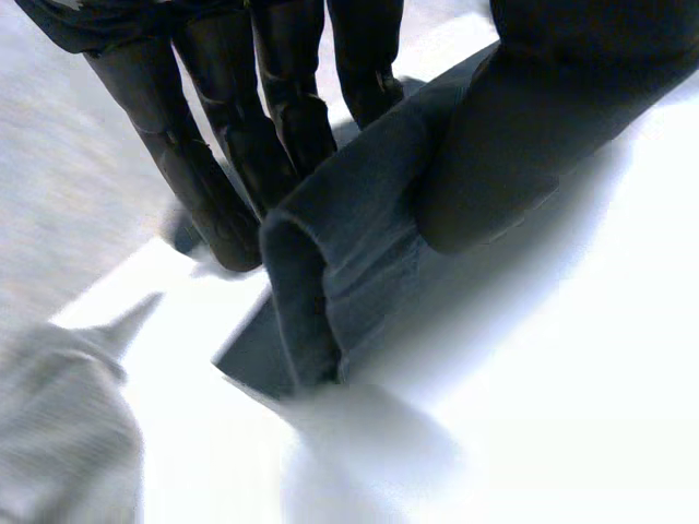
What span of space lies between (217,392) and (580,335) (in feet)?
0.721

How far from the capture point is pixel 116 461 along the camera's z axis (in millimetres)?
259

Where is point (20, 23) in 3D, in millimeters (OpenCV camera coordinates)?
(-372, -273, 480)

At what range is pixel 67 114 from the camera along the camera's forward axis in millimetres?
522

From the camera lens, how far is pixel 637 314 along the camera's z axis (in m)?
0.212

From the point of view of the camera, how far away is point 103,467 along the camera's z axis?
25.4cm

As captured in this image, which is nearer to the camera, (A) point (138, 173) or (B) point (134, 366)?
(B) point (134, 366)

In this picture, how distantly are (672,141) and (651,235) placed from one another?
91 millimetres

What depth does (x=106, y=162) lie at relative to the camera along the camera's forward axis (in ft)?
1.835

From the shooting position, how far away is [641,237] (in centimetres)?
24.0

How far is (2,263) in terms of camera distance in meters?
0.509

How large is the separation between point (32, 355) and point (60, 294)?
27.4 cm

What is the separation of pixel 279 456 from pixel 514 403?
4.81 inches

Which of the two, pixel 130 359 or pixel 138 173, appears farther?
pixel 138 173

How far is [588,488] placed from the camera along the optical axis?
17.1 cm

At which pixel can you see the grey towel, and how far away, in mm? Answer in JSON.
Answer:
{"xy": [55, 438], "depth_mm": 258}

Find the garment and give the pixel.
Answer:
[329,274]

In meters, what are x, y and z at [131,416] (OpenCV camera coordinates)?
(-0.148, 0.102, 0.287)
